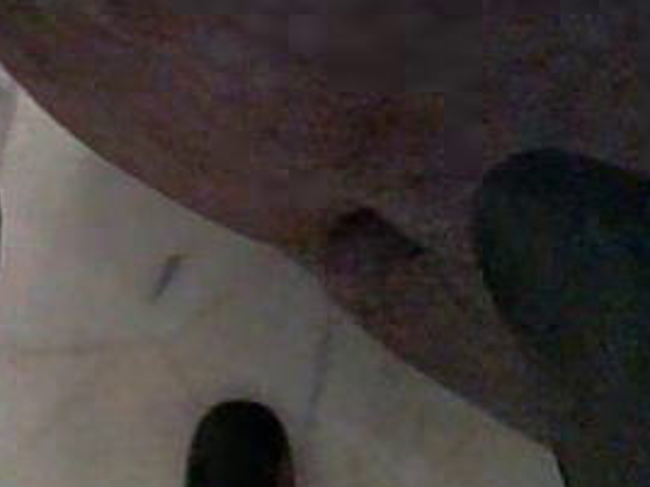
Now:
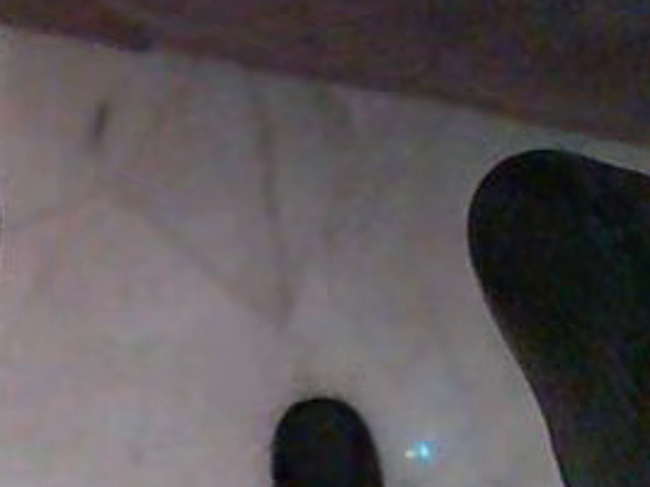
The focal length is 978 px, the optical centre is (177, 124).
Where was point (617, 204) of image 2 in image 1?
on the gripper
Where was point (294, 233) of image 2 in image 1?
[326, 454]
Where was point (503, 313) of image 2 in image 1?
on the gripper
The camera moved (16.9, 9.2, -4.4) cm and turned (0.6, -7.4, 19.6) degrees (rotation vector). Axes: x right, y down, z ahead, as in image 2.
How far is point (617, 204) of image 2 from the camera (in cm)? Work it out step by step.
In image 1: it moves with the camera, so can't triangulate
Depth ≈ 8.0 cm
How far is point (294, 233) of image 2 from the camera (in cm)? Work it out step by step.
In image 1: (326, 454)
Lens distortion: small
Corrected for the turn = (326, 454) rotated by (-0.6, 7.4, -19.6) degrees = (566, 383)
Parallax in x = 566 − 294 = 272 px
Pixels from centre = 566 − 177 = 389 px
Depth = (focal length × move right − pixels from centre × move ahead) ÷ parallax = (978 × 16.9 − 389 × (-4.4)) ÷ 272 = (16528.2 − (-1711.6)) ÷ 272 = 18239.8 ÷ 272 = 67.1 cm
